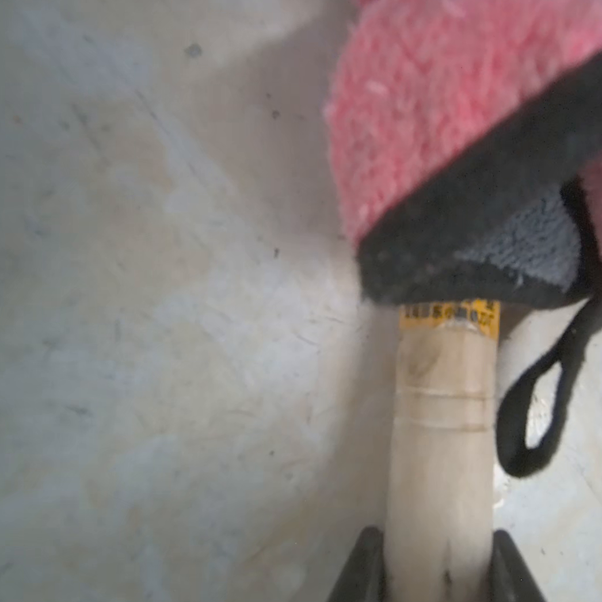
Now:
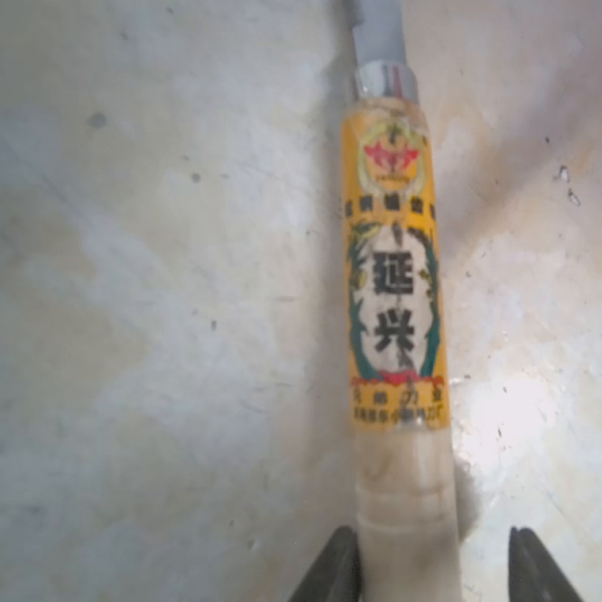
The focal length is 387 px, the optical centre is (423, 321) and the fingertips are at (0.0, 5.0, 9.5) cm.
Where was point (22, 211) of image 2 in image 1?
[114, 121]
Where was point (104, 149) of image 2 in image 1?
[196, 77]
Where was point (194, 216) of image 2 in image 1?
[270, 150]
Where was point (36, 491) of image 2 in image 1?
[85, 391]
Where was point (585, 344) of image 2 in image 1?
out of view
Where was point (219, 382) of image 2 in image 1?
[275, 308]
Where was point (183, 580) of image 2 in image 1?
[217, 507]
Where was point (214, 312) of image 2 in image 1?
[277, 240]
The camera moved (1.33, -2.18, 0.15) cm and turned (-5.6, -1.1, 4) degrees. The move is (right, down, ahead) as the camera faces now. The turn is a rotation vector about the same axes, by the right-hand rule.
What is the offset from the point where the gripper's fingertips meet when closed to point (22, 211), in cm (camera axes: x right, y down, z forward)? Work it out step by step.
In image 1: (114, 121)
Lens distortion: small
With the camera's turn undone = (114, 121) rotated by (5.6, 1.1, -4) degrees = (95, 97)
Disparity in y = 97 − 211 = -114 px
Pixels from centre = 97 − 321 = -224 px
Depth = (focal length × move down − pixels from centre × move ahead) ÷ disparity = (387 × (-2.18) − (-224) × 0.15) ÷ (-114) = (-843.66 − (-33.6)) ÷ (-114) = -810.06 ÷ (-114) = 7.1 cm
Right of the camera = (x − centre x) × depth ÷ focal length = (22 − 423) × 7.1 ÷ 387 = -7.4 cm
Down from the camera = (y − centre y) × depth ÷ focal length = (211 − 321) × 7.1 ÷ 387 = -2.0 cm
From the fingertips = (right, down, depth) − fingertips = (-7.4, -2.0, 7.1) − (0.0, 5.0, 9.5) = (-7.4, -7.0, -2.4) cm
Between the fingers? no
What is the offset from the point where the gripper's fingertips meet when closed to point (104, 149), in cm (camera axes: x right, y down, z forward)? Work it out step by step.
In image 1: (196, 77)
Lens distortion: small
With the camera's turn undone = (196, 77) rotated by (5.6, 1.1, -4) degrees = (172, 42)
Disparity in y = 42 − 149 = -107 px
Pixels from centre = 42 − 321 = -279 px
Depth = (focal length × move down − pixels from centre × move ahead) ÷ disparity = (387 × (-2.18) − (-279) × 0.15) ÷ (-107) = (-843.66 − (-41.85)) ÷ (-107) = -801.81 ÷ (-107) = 7.5 cm
Right of the camera = (x − centre x) × depth ÷ focal length = (104 − 423) × 7.5 ÷ 387 = -6.2 cm
Down from the camera = (y − centre y) × depth ÷ focal length = (149 − 321) × 7.5 ÷ 387 = -3.3 cm
From the fingertips = (right, down, depth) − fingertips = (-6.2, -3.3, 7.5) − (0.0, 5.0, 9.5) = (-6.2, -8.3, -2.0) cm
Between the fingers? no
